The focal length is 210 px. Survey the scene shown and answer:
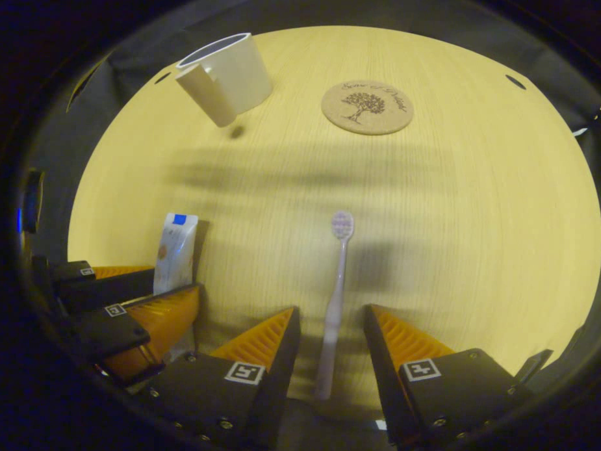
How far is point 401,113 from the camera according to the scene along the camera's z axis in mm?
159

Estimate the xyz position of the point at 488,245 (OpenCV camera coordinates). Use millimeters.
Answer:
(156, 18, 121)

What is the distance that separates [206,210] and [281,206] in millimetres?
73

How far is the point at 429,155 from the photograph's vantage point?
5.82 inches

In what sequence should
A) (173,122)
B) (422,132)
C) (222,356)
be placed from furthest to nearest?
(173,122) > (422,132) > (222,356)

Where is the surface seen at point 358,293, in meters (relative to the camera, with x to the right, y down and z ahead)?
(0.041, 0.056, 0.140)

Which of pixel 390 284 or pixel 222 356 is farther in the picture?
pixel 390 284

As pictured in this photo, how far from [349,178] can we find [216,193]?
119 mm

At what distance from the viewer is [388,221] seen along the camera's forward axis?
145mm

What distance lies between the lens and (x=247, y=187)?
0.17 m

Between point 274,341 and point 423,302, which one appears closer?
point 274,341

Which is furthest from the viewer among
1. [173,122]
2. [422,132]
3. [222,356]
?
[173,122]

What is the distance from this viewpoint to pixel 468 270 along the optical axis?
0.12m

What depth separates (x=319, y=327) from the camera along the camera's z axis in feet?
0.46

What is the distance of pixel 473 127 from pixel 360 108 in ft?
0.42

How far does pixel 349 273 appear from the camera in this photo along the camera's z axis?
0.14m

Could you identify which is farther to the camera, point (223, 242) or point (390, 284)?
point (223, 242)

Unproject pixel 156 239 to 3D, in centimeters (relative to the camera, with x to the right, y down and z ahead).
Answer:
(-16.1, 1.6, 18.9)

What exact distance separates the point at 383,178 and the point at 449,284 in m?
0.11

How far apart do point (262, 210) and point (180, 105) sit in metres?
0.27

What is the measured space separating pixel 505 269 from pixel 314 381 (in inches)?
8.02

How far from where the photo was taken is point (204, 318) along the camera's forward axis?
161mm

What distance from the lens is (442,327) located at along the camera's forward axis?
0.12 meters
